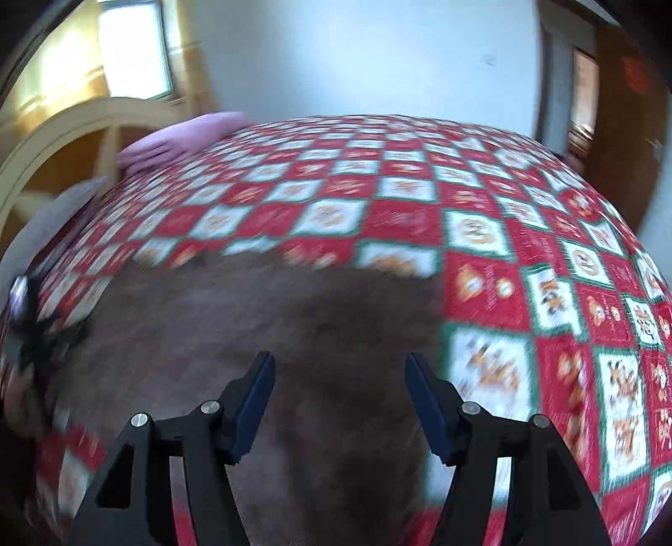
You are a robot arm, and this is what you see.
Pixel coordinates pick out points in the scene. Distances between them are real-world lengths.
**How long would a straight line from the point at (158, 221) to the point at (500, 293) be?**
56.6cm.

**Checking: how far is the point at (158, 221) from my camera right now?**
40.7cm.

**Which is the more faraway one, the point at (312, 193) or the point at (346, 316)?**
The point at (312, 193).

**Which of the point at (149, 376) and the point at (500, 293) is at the front, depth-wise?**
The point at (149, 376).

**Kindly provide the distance between the point at (502, 308) and the point at (346, 316).**
15.2cm.

**Under 11cm from the camera, the point at (502, 308)? Return a boolean.**
False

**From where this photo was taken, how far away is the point at (456, 332)?**
20.1cm.

**What's the straight distance from the point at (456, 332) over to the point at (312, 193)?**
31.4cm.

